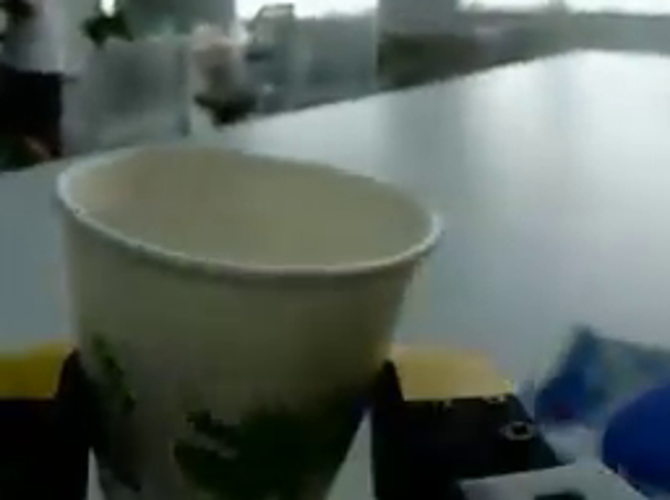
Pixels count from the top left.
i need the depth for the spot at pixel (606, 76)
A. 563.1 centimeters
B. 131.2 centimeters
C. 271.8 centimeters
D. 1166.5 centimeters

B

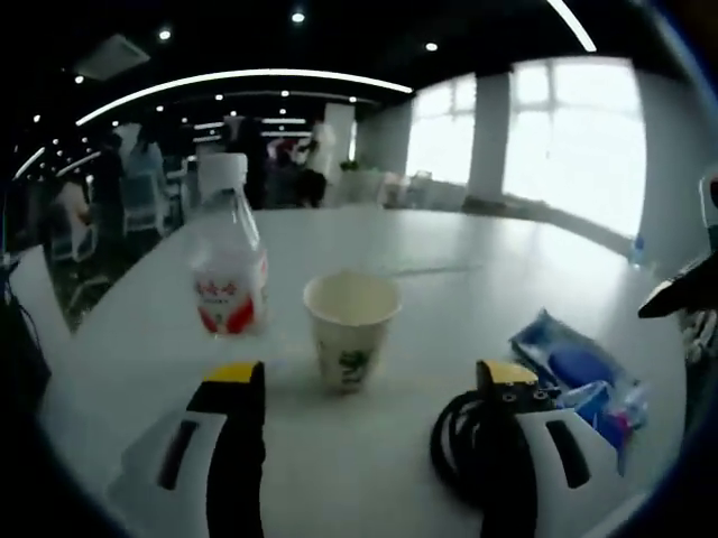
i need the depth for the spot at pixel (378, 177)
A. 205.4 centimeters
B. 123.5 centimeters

A

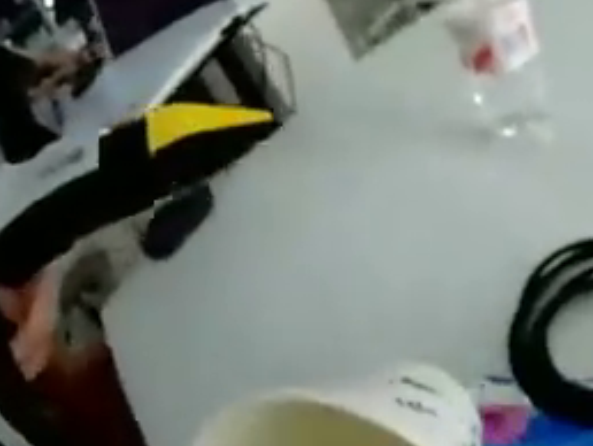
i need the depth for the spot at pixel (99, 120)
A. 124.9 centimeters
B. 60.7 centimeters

B

